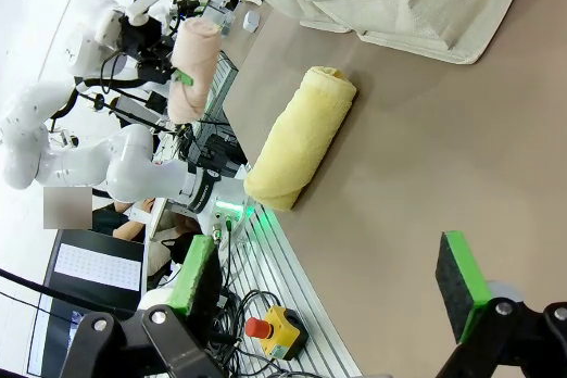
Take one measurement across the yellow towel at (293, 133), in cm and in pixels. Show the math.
Physical size ~ 8.7 cm
Opposite edges: (274, 122), (326, 152)
Size in the image = sqrt((326 - 274)**2 + (152 - 122)**2) = 60 px
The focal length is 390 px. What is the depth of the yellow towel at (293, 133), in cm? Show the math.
Depth = focal length * physical size / size in the image = 390 * 8.7 / 60 = 56.5 cm
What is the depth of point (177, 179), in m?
0.975
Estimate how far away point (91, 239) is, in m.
1.182
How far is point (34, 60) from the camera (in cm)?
377.6
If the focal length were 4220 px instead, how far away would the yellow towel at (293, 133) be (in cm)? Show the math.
Depth = focal length * physical size / size in the image = 4220 * 8.7 / 60 = 611.9 cm
